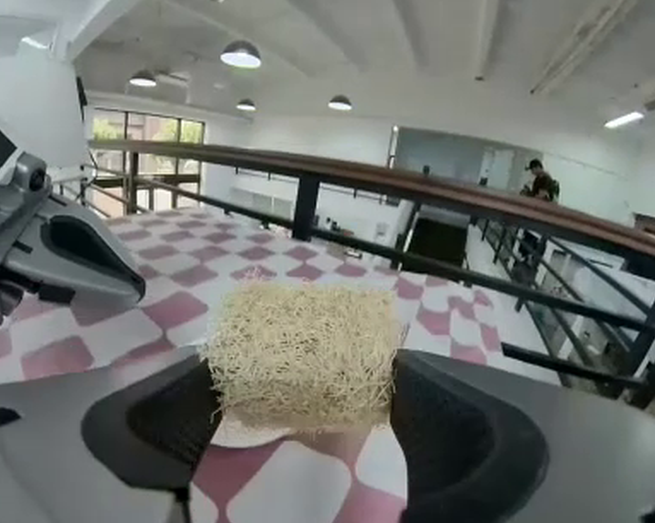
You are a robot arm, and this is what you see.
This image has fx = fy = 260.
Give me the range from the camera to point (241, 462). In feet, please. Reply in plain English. Close to 0.6 ft.
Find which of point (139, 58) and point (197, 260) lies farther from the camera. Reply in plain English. Point (139, 58) is more distant.
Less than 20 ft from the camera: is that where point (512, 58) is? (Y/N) Y
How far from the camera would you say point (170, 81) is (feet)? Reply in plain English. I'd say 13.1 ft.
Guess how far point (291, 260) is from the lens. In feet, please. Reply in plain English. 2.0 ft or so.
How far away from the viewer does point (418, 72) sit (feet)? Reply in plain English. Point (418, 72) sits about 16.0 ft away.
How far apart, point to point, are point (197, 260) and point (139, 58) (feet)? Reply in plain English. Around 21.6 ft, point to point.
